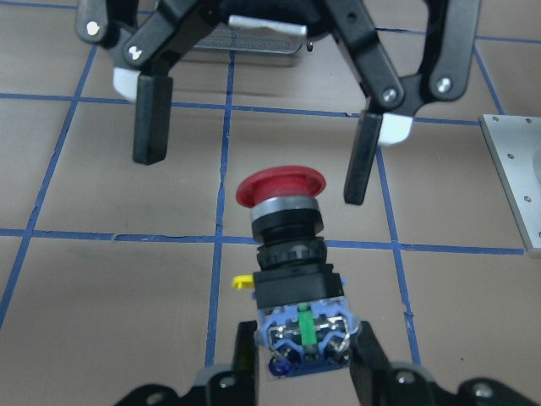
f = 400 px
How much extra distance from the camera does the cap at (281, 183) have compared with the point at (289, 353), in centimeters? Number only.
Answer:
2.5
Verify: the point at (516, 59) has smaller depth from the camera than the point at (297, 192). (yes/no)
Answer:
No.
Is the camera closer to the point at (273, 182) than to the point at (65, 171)? (yes/no)
Answer:
Yes.
Estimate the true distance between the cap at (281, 183) and the point at (273, 182). I need it in centimeters. Number only.
Answer:
0.4
I need to know which of the point at (326, 333) and the point at (267, 174) is farther from the camera.
Answer:
point at (267, 174)
